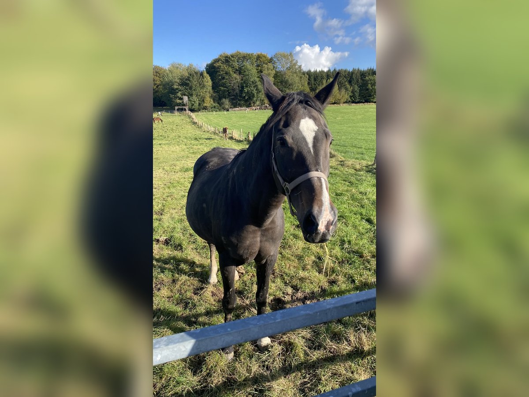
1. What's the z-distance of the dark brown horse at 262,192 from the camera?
208 cm
